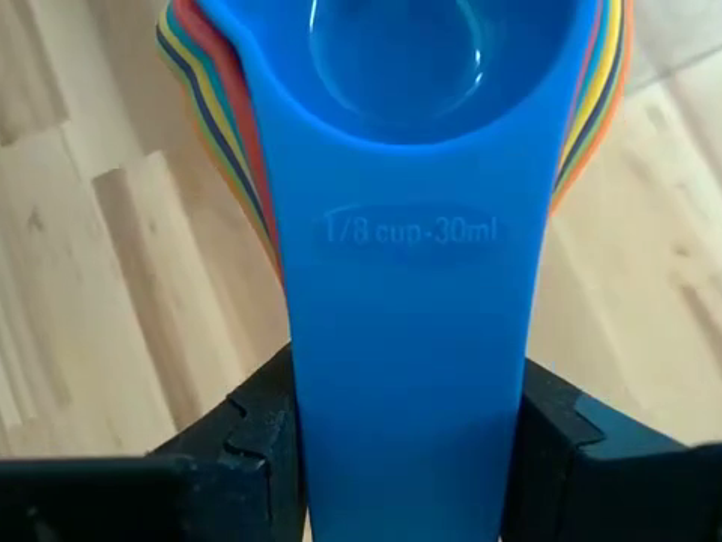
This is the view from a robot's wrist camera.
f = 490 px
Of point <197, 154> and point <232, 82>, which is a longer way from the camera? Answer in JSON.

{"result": "point <197, 154>"}

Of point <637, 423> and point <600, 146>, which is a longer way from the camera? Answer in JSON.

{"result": "point <600, 146>"}

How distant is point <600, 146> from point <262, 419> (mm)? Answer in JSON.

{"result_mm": 258}

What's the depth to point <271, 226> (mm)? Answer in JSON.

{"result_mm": 75}

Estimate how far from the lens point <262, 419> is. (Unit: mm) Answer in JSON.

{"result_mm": 67}

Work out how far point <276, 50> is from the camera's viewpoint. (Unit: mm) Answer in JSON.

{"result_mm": 69}

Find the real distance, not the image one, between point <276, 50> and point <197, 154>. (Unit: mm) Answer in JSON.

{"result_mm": 219}

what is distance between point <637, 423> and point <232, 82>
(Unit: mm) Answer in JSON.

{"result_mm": 74}

